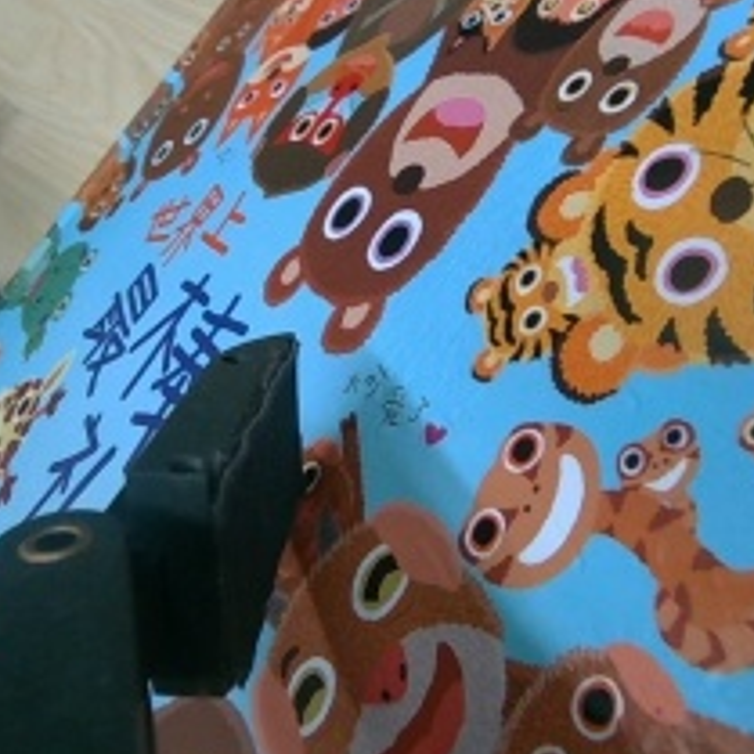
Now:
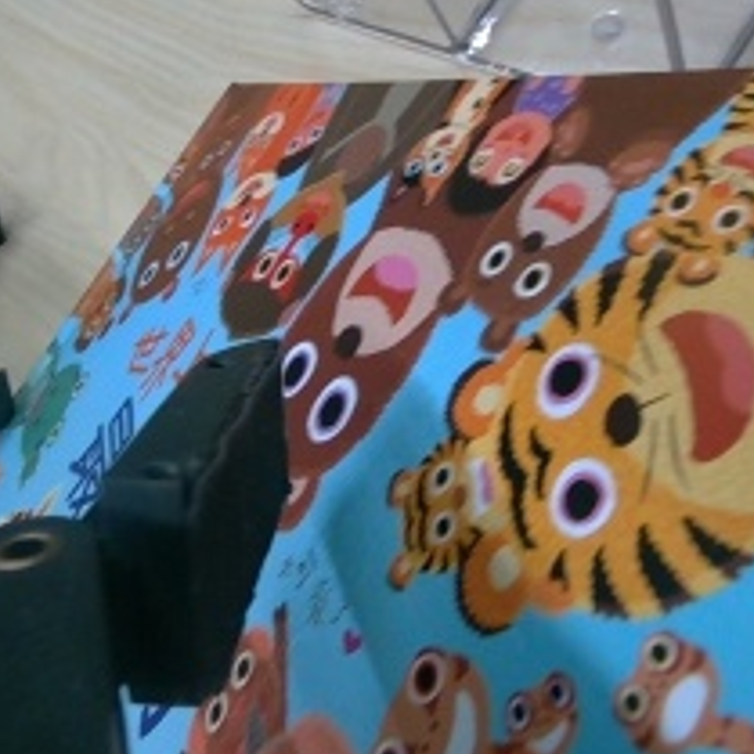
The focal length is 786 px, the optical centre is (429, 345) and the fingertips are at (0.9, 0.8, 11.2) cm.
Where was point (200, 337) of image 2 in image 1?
[230, 200]
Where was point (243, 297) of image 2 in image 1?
[279, 158]
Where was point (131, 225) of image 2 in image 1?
[138, 112]
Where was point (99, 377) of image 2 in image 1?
[110, 250]
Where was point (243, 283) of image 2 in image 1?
[278, 145]
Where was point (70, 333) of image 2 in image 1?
[72, 217]
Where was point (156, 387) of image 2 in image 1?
[182, 252]
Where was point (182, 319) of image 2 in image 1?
[206, 187]
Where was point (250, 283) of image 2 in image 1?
[287, 144]
